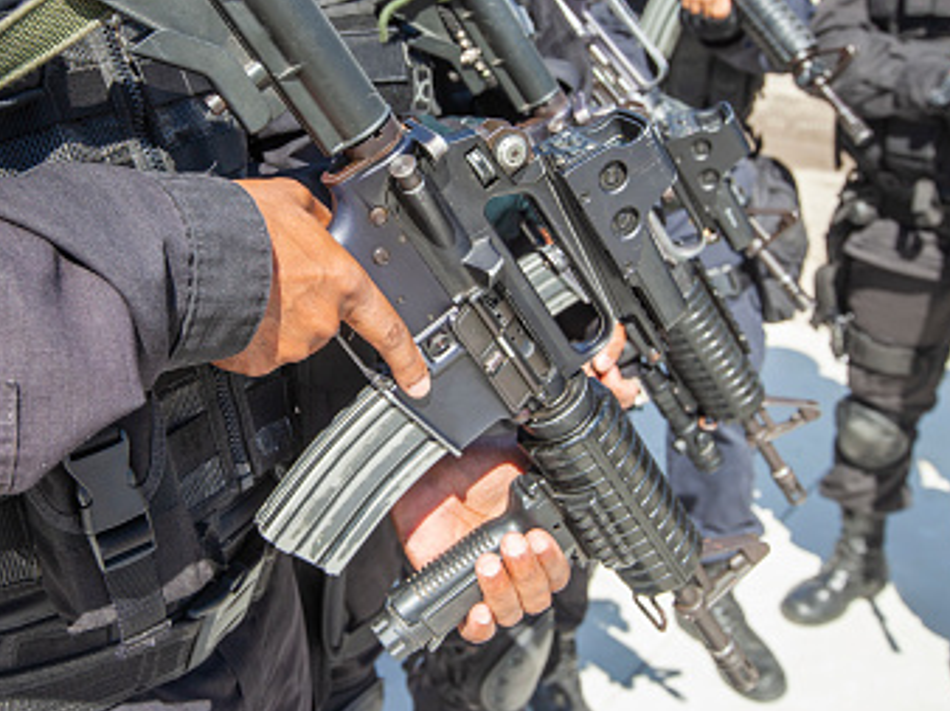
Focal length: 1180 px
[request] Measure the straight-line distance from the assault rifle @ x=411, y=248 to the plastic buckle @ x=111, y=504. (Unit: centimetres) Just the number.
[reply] 29.5
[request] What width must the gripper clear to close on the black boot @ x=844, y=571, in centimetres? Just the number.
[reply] 9.1
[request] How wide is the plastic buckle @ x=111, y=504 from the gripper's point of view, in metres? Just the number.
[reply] 0.044
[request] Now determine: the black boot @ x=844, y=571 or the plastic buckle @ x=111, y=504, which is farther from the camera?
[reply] black boot
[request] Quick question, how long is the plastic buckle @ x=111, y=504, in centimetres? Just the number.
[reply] 7.9
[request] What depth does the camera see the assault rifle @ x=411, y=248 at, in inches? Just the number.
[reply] 35.9
